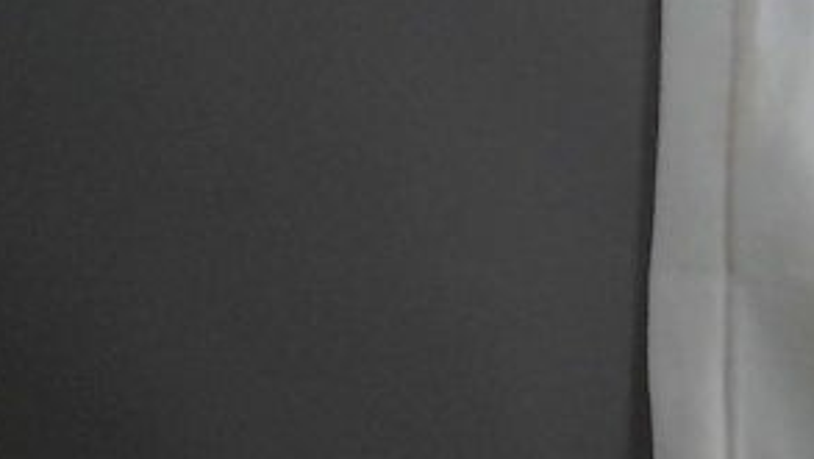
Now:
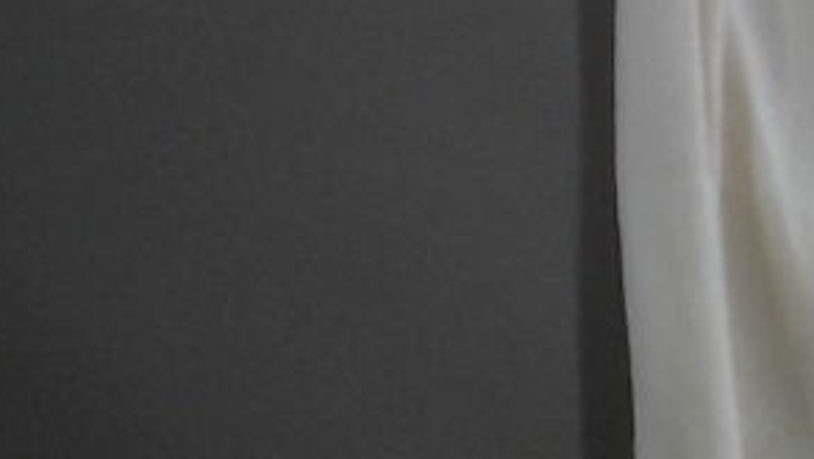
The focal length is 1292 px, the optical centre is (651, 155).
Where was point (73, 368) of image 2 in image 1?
out of view
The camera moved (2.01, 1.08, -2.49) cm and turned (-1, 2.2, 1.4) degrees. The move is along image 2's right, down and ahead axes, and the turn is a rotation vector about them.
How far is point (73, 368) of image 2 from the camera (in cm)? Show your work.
In image 1: out of view, so can't triangulate
Depth by eye ~ 17.9 cm
